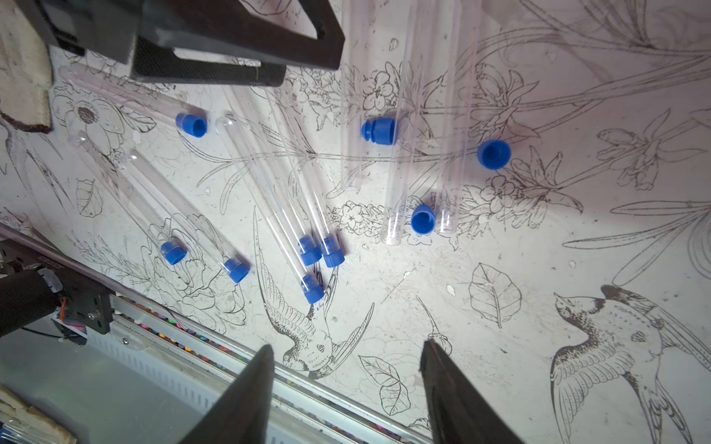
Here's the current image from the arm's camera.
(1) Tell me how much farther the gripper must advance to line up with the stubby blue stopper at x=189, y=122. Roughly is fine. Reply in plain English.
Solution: The gripper's remaining advance to be level with the stubby blue stopper at x=189, y=122 is 0.15 metres.
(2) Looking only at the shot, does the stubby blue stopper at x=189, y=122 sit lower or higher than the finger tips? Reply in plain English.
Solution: The stubby blue stopper at x=189, y=122 is higher in the shot.
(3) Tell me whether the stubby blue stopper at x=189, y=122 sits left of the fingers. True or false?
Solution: True.
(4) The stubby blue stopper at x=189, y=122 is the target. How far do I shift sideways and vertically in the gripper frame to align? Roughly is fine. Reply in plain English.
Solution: Aligning the claw with the stubby blue stopper at x=189, y=122 in the gripper frame takes 0.13 metres left and 0.06 metres up.
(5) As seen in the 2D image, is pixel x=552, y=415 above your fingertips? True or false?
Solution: False.
